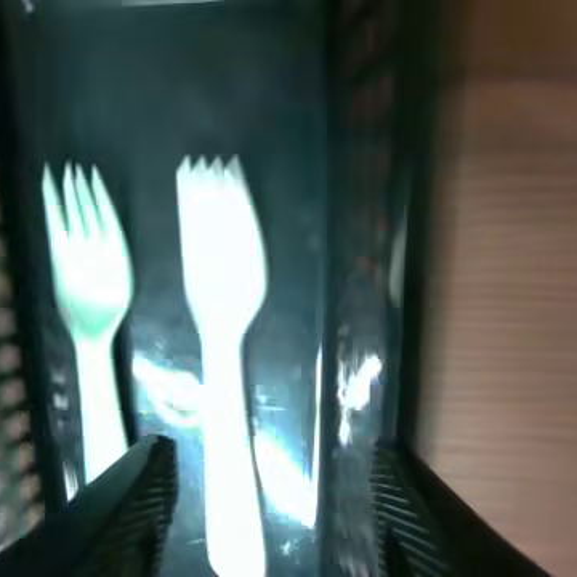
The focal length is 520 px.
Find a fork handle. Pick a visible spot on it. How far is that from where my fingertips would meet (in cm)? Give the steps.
Where the fingertips would meet: at (269, 477), depth ≈ 9.5 cm
Fork handle: at (234, 542), depth ≈ 21.4 cm
Ahead = object depth - fingertip depth = 21.4 - 9.5 = 11.9 cm
Right of the fingertips ≈ -1.5 cm
Down from the fingertips ≈ 7.1 cm
Distance = √(ahead² + right² + down²) = √(11.9² + (-1.5)² + 7.1²) = 13.9 cm
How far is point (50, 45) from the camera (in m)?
0.172
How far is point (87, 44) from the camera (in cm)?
17.1
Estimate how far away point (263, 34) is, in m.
0.167
